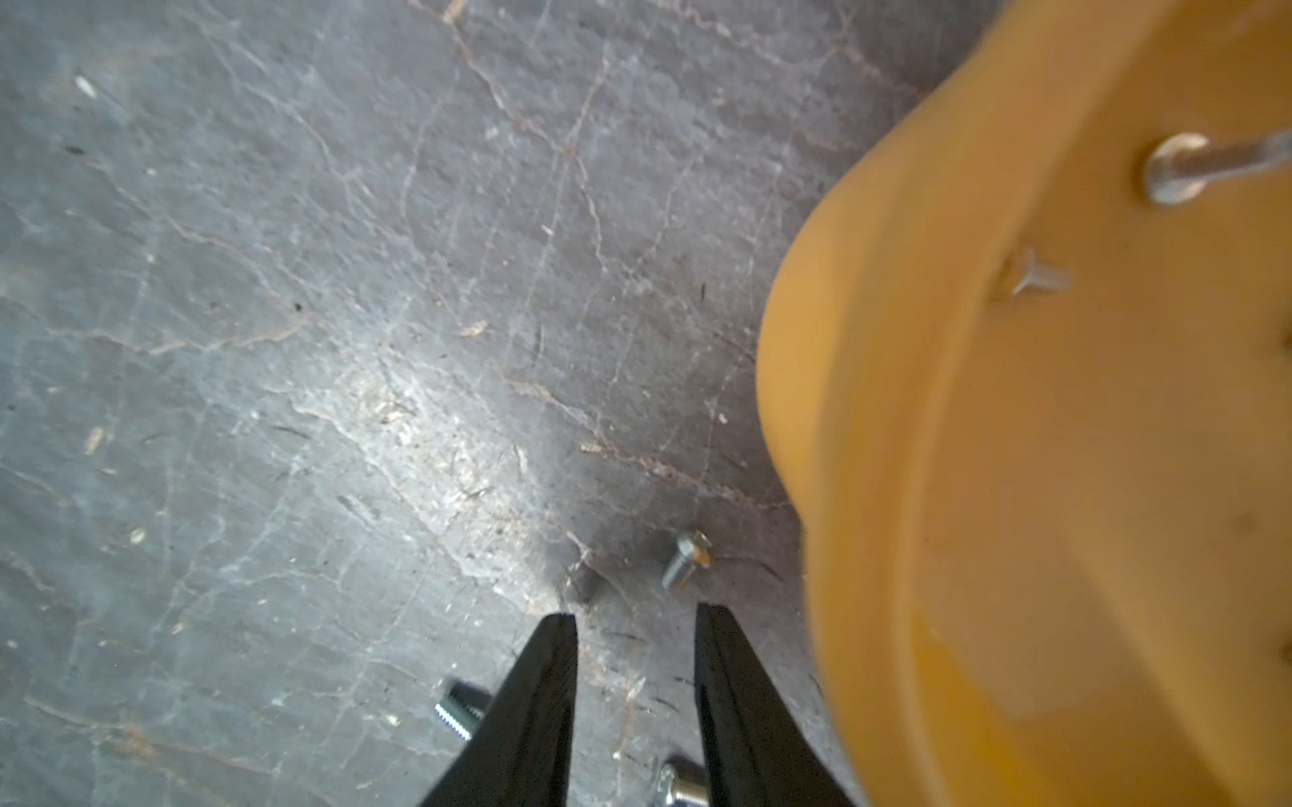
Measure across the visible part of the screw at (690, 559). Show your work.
Real span ≈ 1.4 cm
Edge pixels: (679, 589), (701, 532)
Span in the image = √((701 − 679)² + (589 − 532)²) = 61 px
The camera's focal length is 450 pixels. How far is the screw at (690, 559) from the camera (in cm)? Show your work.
Depth = focal length × real span / span in the image = 450 × 1.4 / 61 = 10.3 cm
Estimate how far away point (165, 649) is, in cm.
10.9
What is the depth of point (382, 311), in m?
0.091
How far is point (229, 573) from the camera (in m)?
0.104
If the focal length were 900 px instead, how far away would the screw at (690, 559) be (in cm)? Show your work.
Depth = focal length × real span / span in the image = 900 × 1.4 / 61 = 20.7 cm
